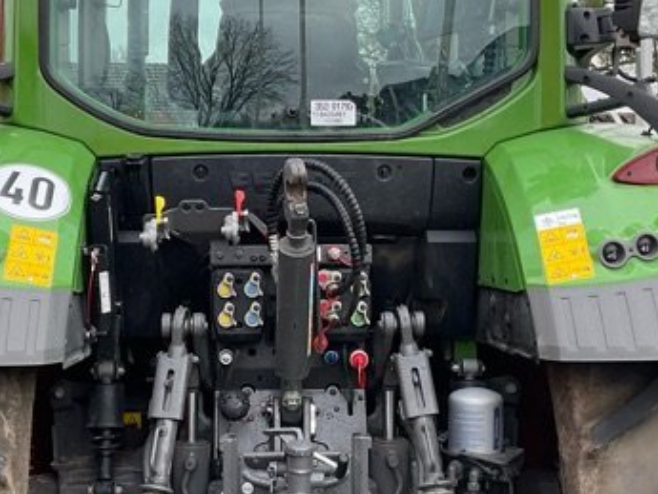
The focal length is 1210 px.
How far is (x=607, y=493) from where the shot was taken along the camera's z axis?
2.51 meters

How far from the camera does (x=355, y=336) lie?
10.0ft

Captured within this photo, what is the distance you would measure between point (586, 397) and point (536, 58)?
3.29 feet

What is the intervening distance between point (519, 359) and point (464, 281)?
28 centimetres

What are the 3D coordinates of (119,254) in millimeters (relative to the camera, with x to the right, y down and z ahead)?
(-544, 20, 3124)

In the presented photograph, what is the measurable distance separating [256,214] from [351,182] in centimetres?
26

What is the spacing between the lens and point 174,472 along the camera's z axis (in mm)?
2932

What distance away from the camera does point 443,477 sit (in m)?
2.85

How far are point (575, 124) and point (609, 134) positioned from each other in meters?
0.13

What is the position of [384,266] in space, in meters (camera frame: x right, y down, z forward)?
(0.15, 0.05, 3.28)

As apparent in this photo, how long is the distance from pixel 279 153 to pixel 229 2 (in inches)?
15.9

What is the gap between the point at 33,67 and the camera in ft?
9.98

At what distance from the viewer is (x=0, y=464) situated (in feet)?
7.97

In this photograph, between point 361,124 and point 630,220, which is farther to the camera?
point 361,124

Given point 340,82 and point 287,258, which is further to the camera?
point 340,82

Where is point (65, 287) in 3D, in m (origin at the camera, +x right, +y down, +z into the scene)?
(-0.56, 0.09, 2.57)

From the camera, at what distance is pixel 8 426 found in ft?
8.15

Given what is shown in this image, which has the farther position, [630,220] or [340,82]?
[340,82]

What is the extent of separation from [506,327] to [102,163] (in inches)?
42.5

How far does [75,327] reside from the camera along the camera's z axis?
108 inches

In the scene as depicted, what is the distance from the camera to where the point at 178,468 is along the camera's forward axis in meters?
2.94
